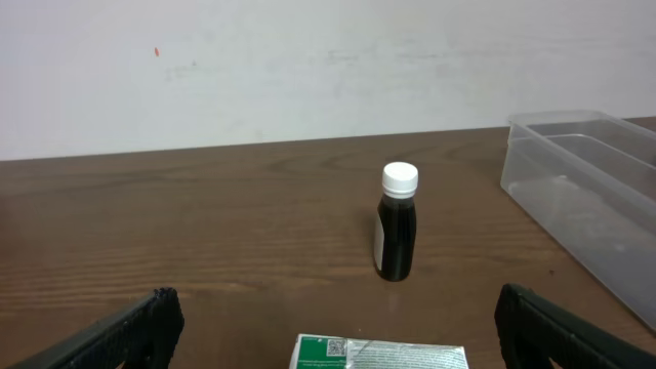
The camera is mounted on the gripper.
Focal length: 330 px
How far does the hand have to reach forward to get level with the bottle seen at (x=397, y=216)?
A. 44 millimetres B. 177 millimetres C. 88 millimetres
B
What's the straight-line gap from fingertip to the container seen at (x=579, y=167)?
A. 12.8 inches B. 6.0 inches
A
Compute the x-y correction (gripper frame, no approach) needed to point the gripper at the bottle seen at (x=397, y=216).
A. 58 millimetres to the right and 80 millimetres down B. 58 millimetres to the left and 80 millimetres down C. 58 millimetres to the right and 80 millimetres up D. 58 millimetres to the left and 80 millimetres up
A
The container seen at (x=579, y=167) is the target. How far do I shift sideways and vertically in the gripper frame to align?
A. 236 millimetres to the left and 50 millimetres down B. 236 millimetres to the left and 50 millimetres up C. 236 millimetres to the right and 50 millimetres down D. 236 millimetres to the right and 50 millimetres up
C
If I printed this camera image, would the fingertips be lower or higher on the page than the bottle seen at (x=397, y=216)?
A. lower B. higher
A
